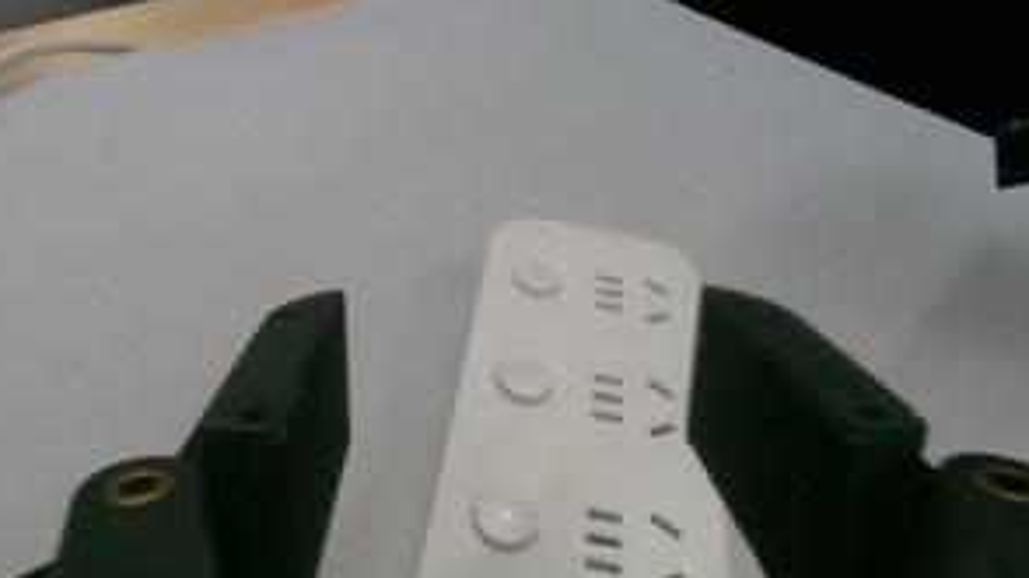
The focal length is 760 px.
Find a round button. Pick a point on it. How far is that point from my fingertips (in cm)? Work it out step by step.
Where the fingertips would meet: pixel (506, 355), depth ≈ 11.4 cm
Round button: pixel (505, 516), depth ≈ 16.7 cm
Ahead = object depth − fingertip depth = 16.7 − 11.4 = 5.3 cm
Right of the fingertips ≈ 0.5 cm
Down from the fingertips ≈ 3.9 cm
Straight-line distance = √(ahead² + right² + down²) = √(5.3² + 0.5² + 3.9²) = 6.6 cm
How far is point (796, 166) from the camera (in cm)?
35.2
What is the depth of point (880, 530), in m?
0.07
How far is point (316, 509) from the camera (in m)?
0.09
